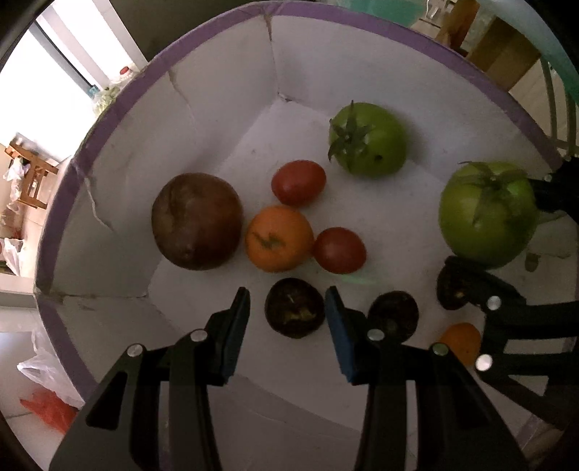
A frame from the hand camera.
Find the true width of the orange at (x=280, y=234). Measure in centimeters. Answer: Approximately 4.4 cm.
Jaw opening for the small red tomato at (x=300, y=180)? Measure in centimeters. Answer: Approximately 4.0 cm.
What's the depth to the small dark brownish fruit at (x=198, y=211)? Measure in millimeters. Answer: Approximately 122 mm.
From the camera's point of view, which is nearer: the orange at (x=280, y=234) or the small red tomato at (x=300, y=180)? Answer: The orange.
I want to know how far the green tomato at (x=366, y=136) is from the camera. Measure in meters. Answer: Approximately 0.139 m.
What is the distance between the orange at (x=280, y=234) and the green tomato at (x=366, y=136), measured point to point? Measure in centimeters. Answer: Approximately 9.2 cm.
